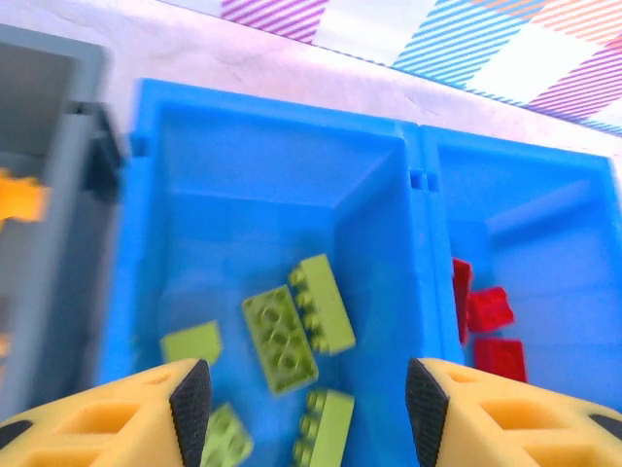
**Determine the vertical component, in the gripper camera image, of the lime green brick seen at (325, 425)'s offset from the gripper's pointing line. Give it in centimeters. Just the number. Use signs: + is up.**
-13.6

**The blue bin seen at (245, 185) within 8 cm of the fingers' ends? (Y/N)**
N

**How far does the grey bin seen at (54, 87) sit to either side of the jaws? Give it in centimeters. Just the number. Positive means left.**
+12.5

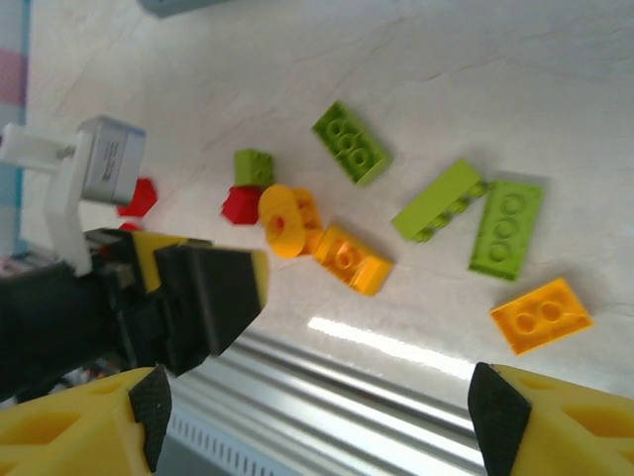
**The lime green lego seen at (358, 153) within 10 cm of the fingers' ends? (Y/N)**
N

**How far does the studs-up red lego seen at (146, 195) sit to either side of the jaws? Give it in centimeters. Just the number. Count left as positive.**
+19.3

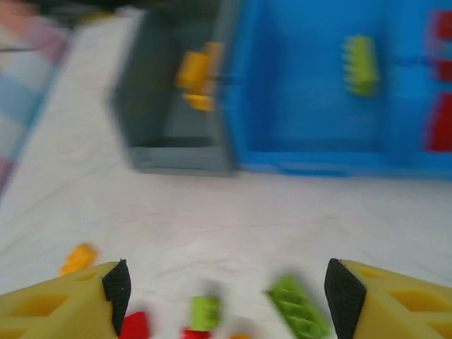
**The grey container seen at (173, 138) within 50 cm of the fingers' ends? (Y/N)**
Y

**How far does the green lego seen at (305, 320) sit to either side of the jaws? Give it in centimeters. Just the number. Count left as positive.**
-7.5

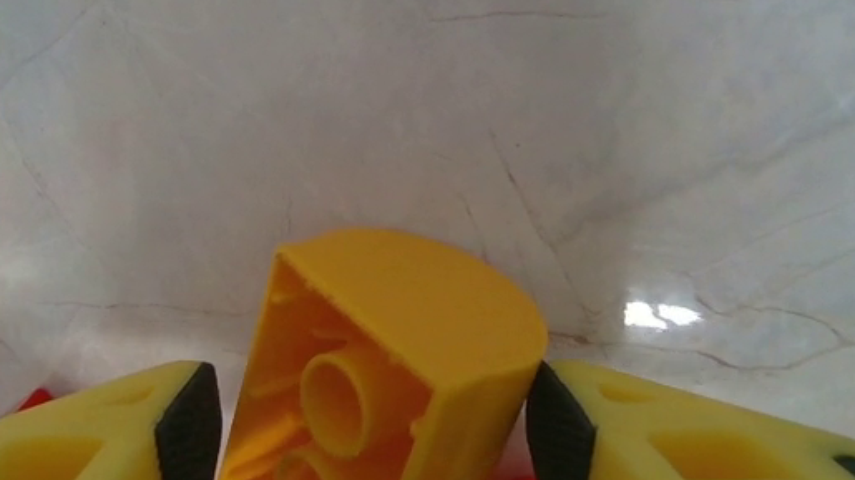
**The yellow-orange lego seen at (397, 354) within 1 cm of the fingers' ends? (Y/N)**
N

